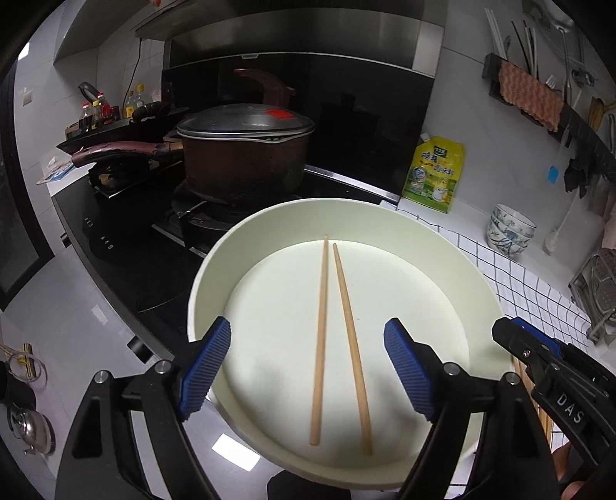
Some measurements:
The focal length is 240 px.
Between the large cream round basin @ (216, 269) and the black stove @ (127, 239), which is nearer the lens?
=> large cream round basin
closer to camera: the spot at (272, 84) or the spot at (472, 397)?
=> spot at (472, 397)
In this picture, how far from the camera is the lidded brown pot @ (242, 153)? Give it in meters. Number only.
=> 0.235
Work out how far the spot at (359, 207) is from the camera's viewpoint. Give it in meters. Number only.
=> 0.285
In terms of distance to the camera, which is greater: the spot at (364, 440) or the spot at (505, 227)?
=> spot at (505, 227)
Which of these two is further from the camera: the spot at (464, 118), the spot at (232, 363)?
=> spot at (464, 118)
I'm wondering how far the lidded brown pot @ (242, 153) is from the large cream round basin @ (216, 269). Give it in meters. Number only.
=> 0.133
